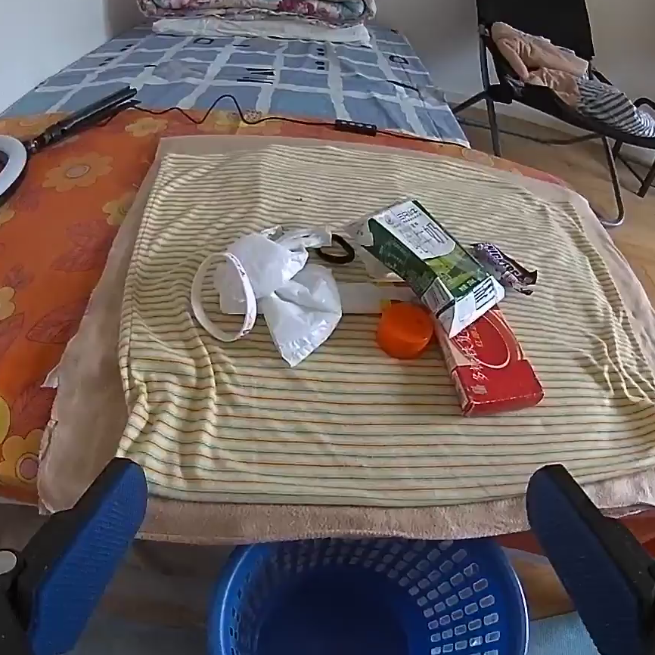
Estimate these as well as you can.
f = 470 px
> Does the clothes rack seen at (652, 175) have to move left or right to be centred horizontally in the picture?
left
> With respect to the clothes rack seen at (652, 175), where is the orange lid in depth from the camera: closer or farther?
closer
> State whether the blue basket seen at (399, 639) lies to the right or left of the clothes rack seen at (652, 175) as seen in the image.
left
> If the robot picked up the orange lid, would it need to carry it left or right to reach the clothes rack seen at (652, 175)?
right
